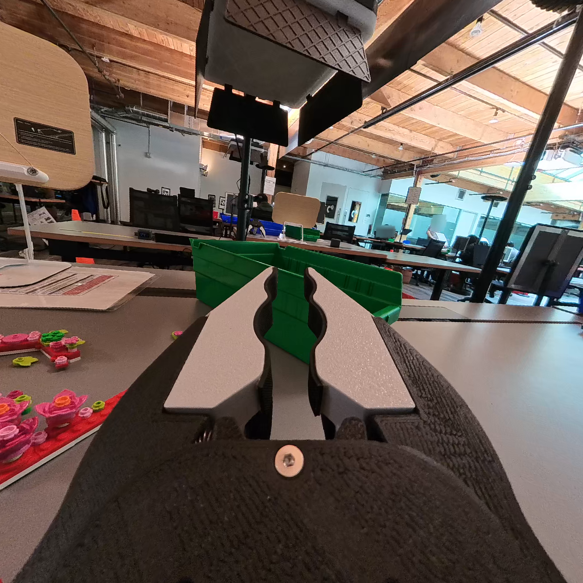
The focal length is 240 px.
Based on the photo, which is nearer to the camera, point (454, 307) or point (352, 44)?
point (352, 44)

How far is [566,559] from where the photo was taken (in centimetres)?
13.9

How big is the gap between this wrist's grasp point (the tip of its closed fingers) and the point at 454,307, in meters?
0.837

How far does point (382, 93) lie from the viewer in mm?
4249

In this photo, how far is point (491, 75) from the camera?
3.521 metres

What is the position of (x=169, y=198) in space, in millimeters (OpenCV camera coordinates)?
(-1297, -988, 2596)

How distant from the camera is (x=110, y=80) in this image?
4.755 metres

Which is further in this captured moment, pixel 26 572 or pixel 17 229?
pixel 17 229

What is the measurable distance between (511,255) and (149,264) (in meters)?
5.822

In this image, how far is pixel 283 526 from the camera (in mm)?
42

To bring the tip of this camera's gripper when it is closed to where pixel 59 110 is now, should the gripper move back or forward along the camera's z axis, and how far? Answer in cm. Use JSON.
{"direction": "forward", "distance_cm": 26.0}

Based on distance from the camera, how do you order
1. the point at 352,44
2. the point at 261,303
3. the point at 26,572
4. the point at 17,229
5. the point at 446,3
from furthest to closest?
the point at 446,3 → the point at 17,229 → the point at 352,44 → the point at 261,303 → the point at 26,572

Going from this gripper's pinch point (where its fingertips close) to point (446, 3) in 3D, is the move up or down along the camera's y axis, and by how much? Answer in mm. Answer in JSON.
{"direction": "up", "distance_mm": 2093}

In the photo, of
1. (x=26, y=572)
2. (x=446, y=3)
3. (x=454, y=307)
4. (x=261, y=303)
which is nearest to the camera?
(x=26, y=572)

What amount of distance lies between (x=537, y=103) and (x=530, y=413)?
6027 mm

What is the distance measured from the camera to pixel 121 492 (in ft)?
0.151

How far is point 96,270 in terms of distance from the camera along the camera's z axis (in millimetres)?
492

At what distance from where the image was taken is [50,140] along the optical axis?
0.408 metres

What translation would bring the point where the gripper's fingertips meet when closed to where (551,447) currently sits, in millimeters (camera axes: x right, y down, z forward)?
(239, 157, 71)

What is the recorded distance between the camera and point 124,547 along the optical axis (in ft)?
0.131

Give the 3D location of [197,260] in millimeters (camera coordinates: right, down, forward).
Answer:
(-152, -49, 395)

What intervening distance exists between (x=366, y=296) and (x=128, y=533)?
16.37 inches

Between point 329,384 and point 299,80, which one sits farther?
point 299,80

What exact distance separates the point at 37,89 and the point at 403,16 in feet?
10.364

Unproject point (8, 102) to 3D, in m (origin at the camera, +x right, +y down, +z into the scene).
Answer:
(-0.437, -0.293, 0.378)

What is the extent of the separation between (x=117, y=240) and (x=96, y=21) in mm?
4943

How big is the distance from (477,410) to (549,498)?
0.094 m
